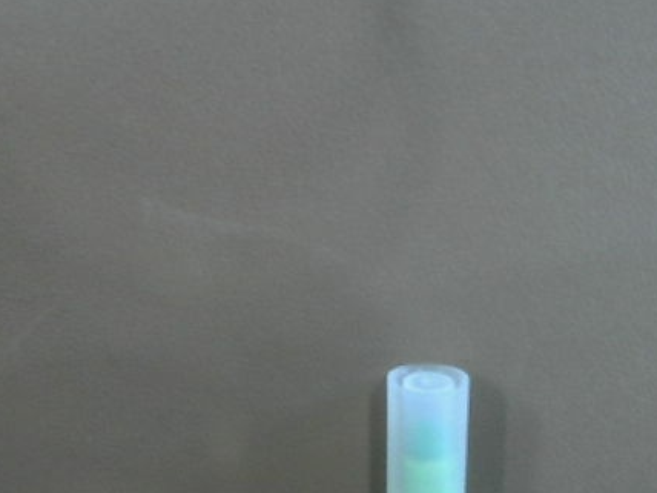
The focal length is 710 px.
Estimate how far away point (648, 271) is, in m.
0.141
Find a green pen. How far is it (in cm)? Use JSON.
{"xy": [425, 393], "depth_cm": 13.0}
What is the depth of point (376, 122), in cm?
13.5
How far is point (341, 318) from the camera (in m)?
0.143
